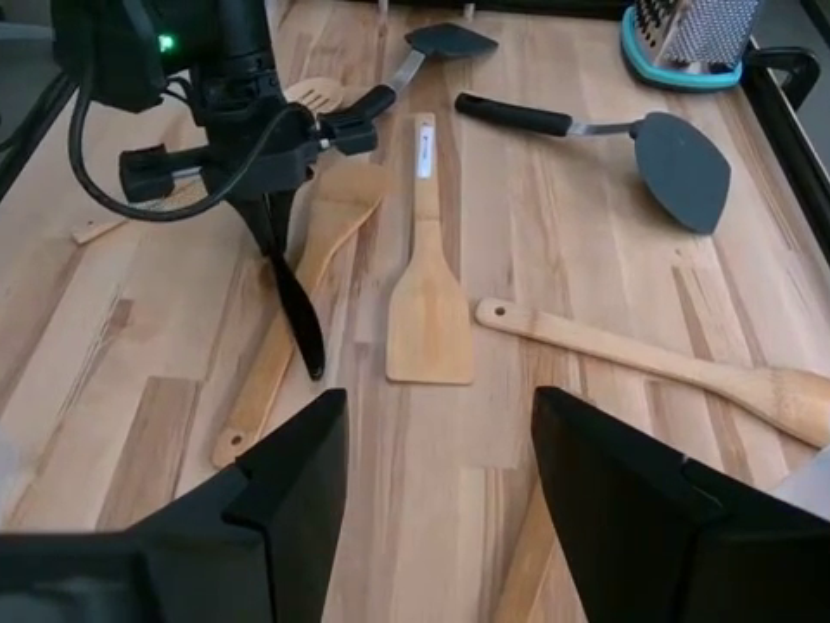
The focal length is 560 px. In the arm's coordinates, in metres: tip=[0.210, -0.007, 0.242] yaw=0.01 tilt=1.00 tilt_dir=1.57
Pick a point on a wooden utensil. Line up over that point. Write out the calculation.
Wooden utensil: pixel (429, 343)
Spot straight below the gripper: (408, 617)
Gap right in the image ≈ 0.018 m
Gap up in the image ≈ 0.183 m
Image right, in the arm's axes = (cos(yaw), sin(yaw)) = (cos(0.01), sin(0.01)) = (1.000, 0.010)
Image up, in the arm's axes = (-sin(yaw), cos(yaw)) = (-0.010, 1.000)
Move = gap right × image right + gap up × image up = 0.018 × (1.000, 0.010) + 0.183 × (-0.010, 1.000) = (0.016, 0.183) m
Goal = tip + move = (0.210, -0.007) + (0.016, 0.183) = (0.226, 0.176) m
Distance to move = √(0.016² + 0.183²) = 0.184 m
Lined up before the move (within 0.02 m)? 0.184 ≥ 0.02, so no
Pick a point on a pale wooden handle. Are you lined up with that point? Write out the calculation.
Pale wooden handle: pixel (502, 314)
Spot straight below the gripper: (408, 617)
Gap right in the image ≈ 0.076 m
Gap up in the image ≈ 0.212 m
Image right, in the arm's axes = (cos(yaw), sin(yaw)) = (cos(0.01), sin(0.01)) = (1.000, 0.010)
Image up, in the arm's axes = (-sin(yaw), cos(yaw)) = (-0.010, 1.000)
Move = gap right × image right + gap up × image up = 0.076 × (1.000, 0.010) + 0.212 × (-0.010, 1.000) = (0.074, 0.213) m
Goal = tip + move = (0.210, -0.007) + (0.074, 0.213) = (0.284, 0.206) m
Distance to move = √(0.074² + 0.213²) = 0.225 m
Lined up (within 0.02 m)? 0.225 ≥ 0.02, so no
